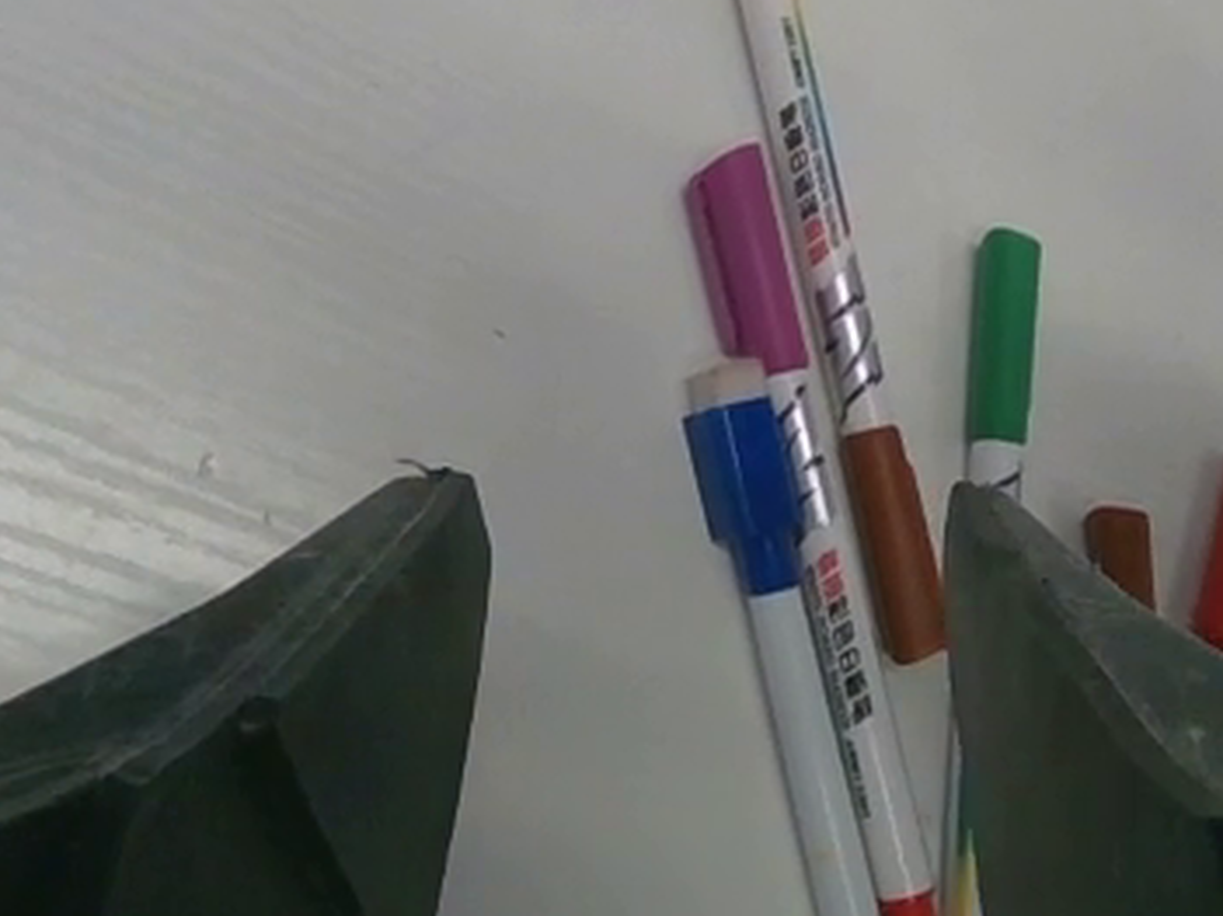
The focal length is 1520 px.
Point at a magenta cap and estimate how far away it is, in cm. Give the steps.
Position in the image: (729, 196)
Endpoints: (718, 163), (774, 371)
Size in the image = √((774 - 718)² + (371 - 163)²) = 215 px
True size ≈ 3.8 cm
Distance from the camera = focal length × true size / size in the image = 1520 × 3.8 / 215 = 26.9 cm
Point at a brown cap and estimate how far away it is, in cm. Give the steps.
Position in the image: (883, 485)
Endpoints: (869, 429), (922, 656)
Size in the image = √((922 - 869)² + (656 - 429)²) = 233 px
True size ≈ 4.1 cm
Distance from the camera = focal length × true size / size in the image = 1520 × 4.1 / 233 = 26.7 cm
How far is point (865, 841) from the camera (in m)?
0.259
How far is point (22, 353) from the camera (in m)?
0.218
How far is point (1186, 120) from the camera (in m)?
0.336
